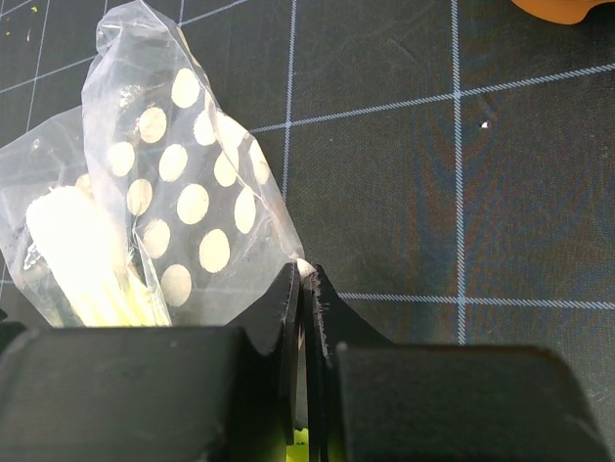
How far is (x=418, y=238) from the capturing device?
20.0 centimetres

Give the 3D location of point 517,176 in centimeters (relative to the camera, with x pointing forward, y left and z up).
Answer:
(18.4, -10.2, 2.6)

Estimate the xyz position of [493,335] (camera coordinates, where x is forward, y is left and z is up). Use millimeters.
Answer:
(178, -87, -49)

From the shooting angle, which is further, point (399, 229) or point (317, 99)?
point (317, 99)

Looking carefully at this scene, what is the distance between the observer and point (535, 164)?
18.1 cm

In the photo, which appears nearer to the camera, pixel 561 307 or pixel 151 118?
pixel 561 307

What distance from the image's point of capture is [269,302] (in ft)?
0.335

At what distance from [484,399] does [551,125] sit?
19.3 centimetres

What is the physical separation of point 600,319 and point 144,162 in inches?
11.07

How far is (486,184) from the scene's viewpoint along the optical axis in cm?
19.0

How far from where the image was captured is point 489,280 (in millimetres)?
182

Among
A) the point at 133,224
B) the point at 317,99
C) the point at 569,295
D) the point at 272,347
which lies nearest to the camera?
the point at 272,347

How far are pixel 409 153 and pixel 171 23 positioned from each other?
0.736ft

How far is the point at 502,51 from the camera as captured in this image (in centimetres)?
19.6

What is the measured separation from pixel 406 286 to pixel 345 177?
0.072m

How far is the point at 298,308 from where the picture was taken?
105 mm

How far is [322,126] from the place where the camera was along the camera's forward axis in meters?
0.238

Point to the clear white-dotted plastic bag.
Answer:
[191,202]
